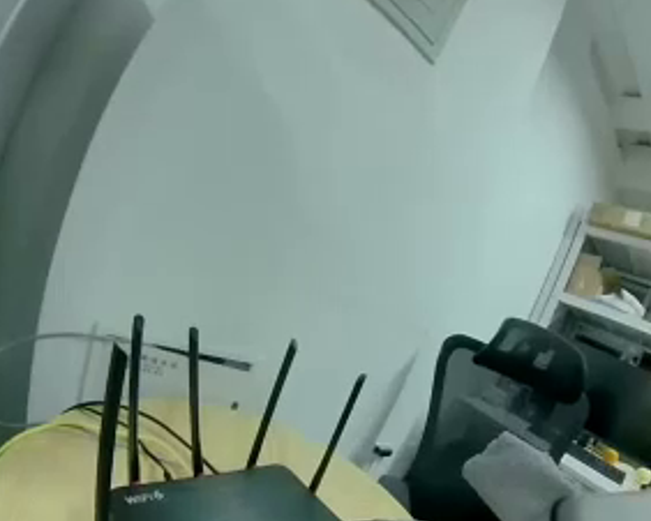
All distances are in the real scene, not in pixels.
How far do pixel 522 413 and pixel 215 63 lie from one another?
1140mm

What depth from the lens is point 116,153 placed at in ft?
1.748

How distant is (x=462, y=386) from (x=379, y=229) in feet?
1.703

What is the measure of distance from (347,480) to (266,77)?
2.441 feet

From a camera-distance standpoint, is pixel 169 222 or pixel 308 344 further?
pixel 308 344

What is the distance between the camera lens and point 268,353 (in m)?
0.739

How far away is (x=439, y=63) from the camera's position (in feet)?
2.720

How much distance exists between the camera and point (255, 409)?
0.742m

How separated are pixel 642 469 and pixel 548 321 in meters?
0.972

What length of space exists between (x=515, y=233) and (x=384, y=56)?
42.50 inches

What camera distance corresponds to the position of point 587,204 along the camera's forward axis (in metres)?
1.970

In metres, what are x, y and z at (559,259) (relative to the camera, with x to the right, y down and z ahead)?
(1.375, -0.062, 1.810)

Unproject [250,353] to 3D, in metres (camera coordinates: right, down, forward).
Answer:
(-0.162, 0.193, 0.717)

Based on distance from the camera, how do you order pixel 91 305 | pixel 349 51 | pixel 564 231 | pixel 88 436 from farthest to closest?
pixel 564 231 → pixel 349 51 → pixel 91 305 → pixel 88 436

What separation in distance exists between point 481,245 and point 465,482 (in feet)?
2.911

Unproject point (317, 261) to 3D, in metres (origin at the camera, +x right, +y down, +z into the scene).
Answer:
(-0.018, 0.002, 0.765)

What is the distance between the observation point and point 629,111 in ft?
6.291

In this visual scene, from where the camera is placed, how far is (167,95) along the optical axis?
21.88 inches

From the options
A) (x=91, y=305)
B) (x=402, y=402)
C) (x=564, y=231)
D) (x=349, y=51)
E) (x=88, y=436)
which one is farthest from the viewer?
(x=564, y=231)

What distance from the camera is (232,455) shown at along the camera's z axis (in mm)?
496

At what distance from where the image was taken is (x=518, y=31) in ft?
3.151

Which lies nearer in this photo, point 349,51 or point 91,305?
point 91,305

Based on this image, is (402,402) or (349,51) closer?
(349,51)
